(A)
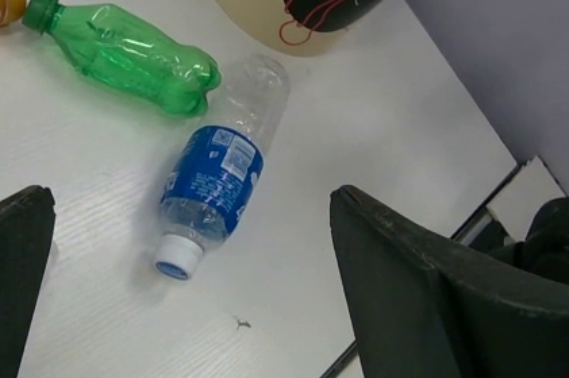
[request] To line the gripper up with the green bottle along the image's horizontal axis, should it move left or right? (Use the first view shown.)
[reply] left
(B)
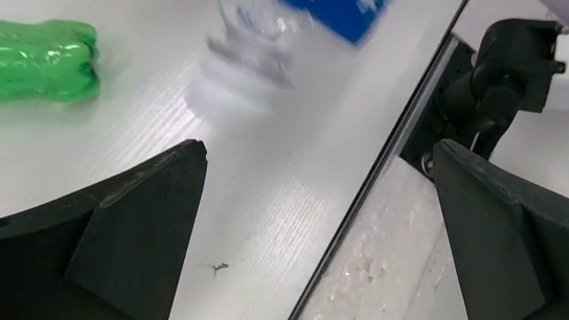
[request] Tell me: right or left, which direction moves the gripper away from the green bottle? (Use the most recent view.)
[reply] right
